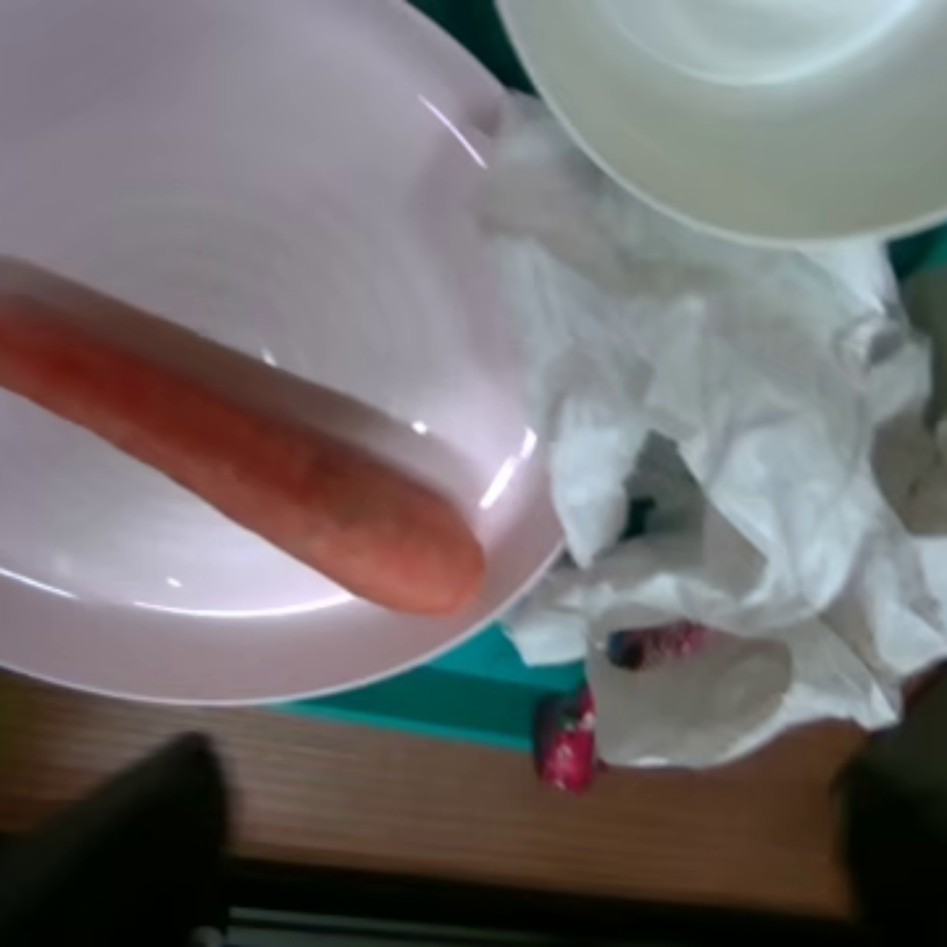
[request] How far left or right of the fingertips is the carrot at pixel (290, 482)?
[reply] 0.055 meters to the left
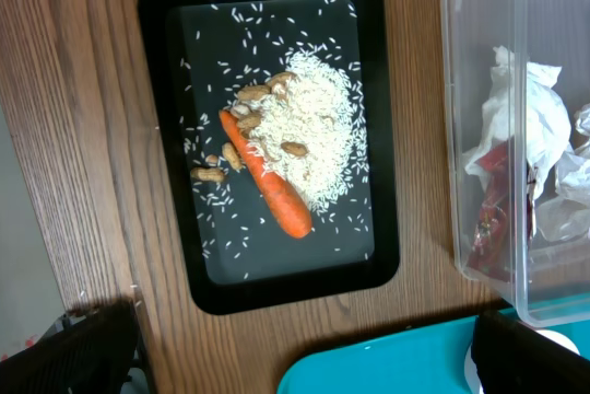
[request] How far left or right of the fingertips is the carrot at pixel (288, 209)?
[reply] 0.015 meters to the left
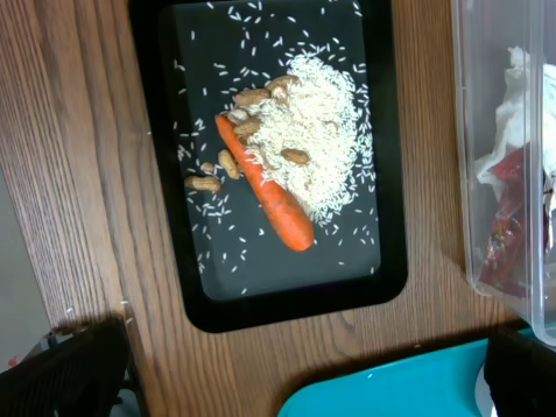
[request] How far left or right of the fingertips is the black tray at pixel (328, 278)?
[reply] 0.018 meters to the right
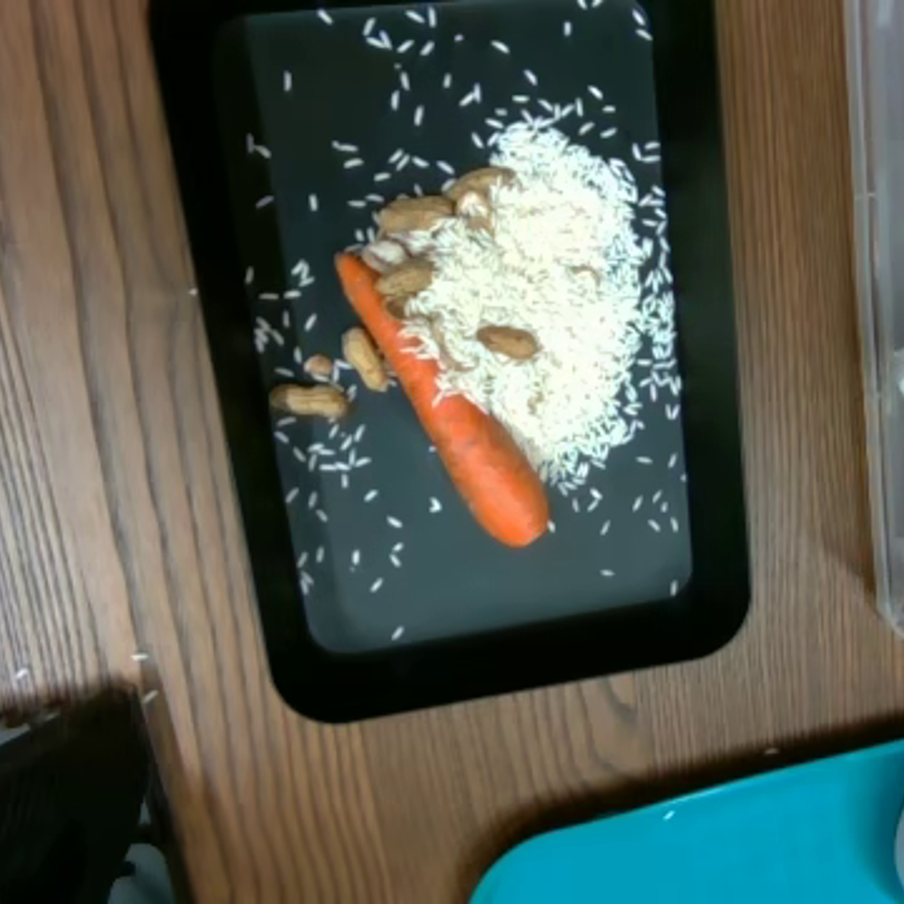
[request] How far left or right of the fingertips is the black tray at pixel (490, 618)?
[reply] 0.019 meters to the left
